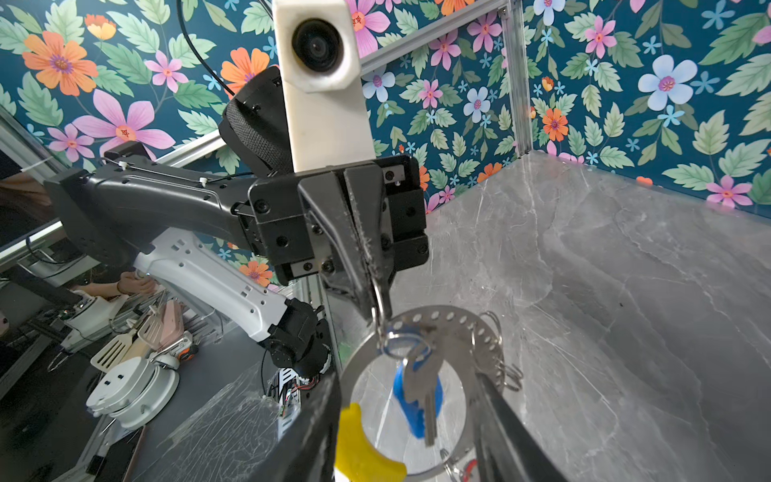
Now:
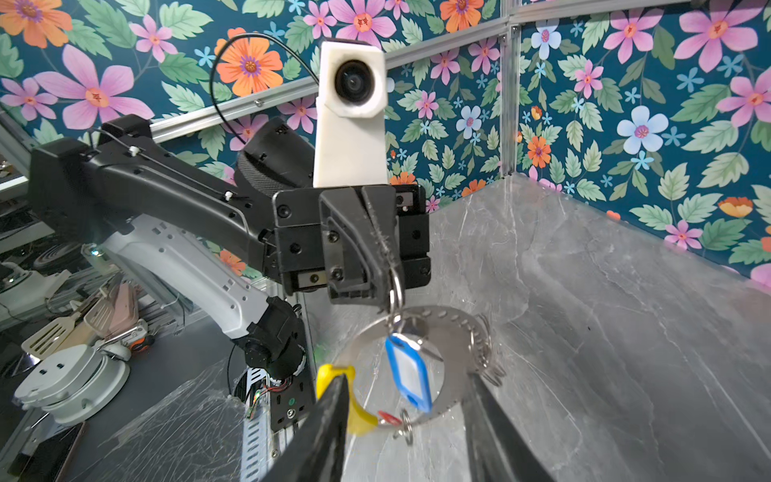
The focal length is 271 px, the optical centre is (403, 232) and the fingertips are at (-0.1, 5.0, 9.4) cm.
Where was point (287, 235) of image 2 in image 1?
[271, 229]
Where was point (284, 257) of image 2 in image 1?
[272, 251]
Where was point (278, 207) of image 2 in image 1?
[255, 203]
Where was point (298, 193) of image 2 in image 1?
[274, 185]
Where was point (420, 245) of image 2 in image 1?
[416, 222]
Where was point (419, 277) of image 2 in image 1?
[417, 256]
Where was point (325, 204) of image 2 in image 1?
[303, 196]
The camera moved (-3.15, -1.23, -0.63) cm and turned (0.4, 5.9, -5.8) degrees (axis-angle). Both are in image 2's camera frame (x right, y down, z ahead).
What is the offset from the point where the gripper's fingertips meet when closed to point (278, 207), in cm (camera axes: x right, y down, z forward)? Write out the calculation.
In image 1: (255, 203)
Lens distortion: small
Without the rotation = (255, 203) rotated by (-0.4, -5.9, 5.8) degrees = (221, 186)
Shift in x = 221 − 278 = -57 px
Pixels from centre = 221 − 403 = -182 px
Depth = (focal length × move right − pixels from centre × move ahead) ÷ shift = (271 × (-3.15) − (-182) × (-0.63)) ÷ (-57) = (-853.65 − 114.66) ÷ (-57) = -968.31 ÷ (-57) = 17.0 cm
Right of the camera = (x − centre x) × depth ÷ focal length = (278 − 403) × 17.0 ÷ 271 = -7.8 cm
Down from the camera = (y − centre y) × depth ÷ focal length = (207 − 232) × 17.0 ÷ 271 = -1.6 cm
Offset = (right, down, depth) − fingertips = (-7.8, -1.6, 17.0) − (-0.1, 5.0, 9.4) = (-7.7, -6.6, 7.6) cm
Between the fingers? no
